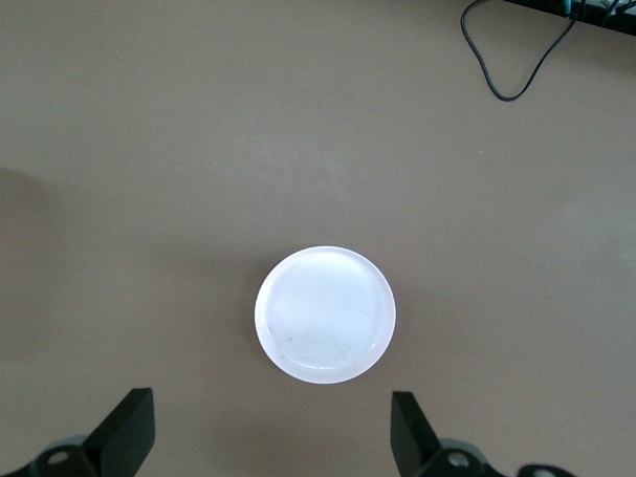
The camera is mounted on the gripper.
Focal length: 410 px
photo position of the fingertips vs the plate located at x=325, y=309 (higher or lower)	lower
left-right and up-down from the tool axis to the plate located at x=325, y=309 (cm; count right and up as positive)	(4, -6)
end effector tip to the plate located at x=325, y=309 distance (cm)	38
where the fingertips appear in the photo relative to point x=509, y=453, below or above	above
